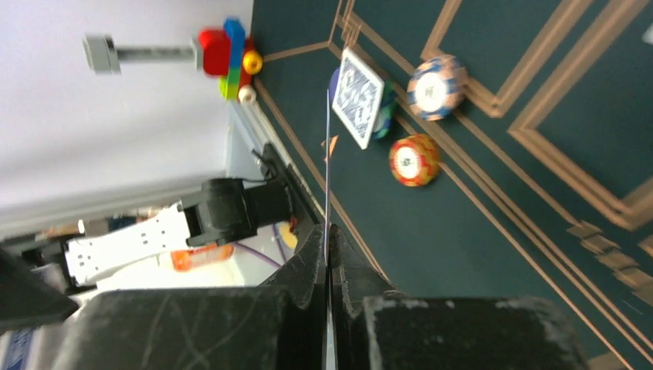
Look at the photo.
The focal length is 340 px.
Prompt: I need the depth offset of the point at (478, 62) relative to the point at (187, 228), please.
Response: -21.3 centimeters

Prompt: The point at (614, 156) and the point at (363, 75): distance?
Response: 19.2 centimeters

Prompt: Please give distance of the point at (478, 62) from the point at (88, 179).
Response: 73.6 centimeters

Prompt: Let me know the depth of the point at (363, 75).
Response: 29.6 centimeters

